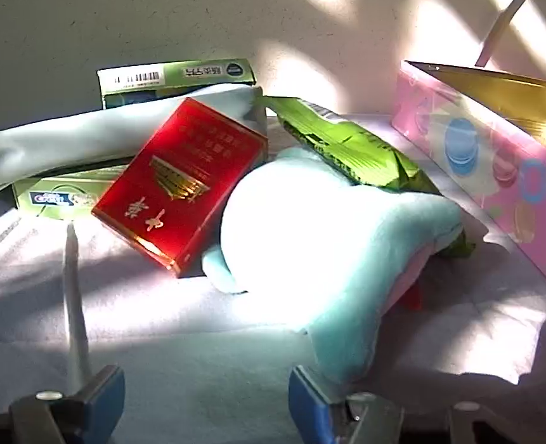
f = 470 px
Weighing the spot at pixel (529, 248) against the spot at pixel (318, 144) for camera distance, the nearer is the spot at pixel (318, 144).
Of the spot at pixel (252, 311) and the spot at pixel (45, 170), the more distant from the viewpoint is the spot at pixel (45, 170).
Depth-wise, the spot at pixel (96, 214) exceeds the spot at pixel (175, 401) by 0.056 metres.
